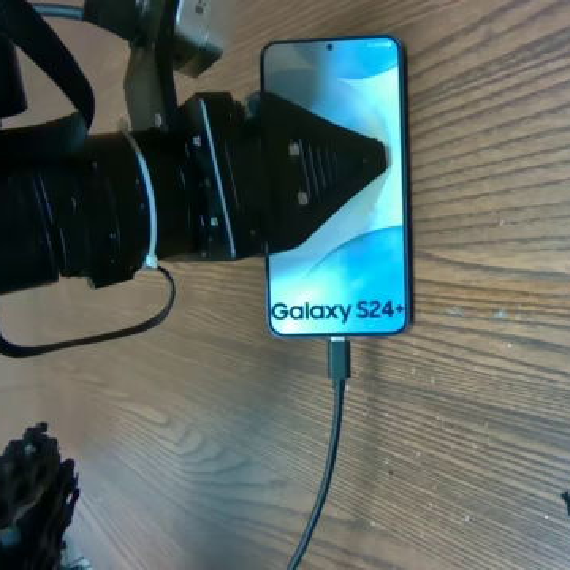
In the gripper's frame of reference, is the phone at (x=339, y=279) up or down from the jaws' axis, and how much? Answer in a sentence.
In gripper coordinates, the vertical correction needed to align with the phone at (x=339, y=279) is 0.043 m down.

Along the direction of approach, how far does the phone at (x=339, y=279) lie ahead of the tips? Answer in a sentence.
Depth-wise, along the approach, the phone at (x=339, y=279) lies in front of the fingers by 0.181 m.

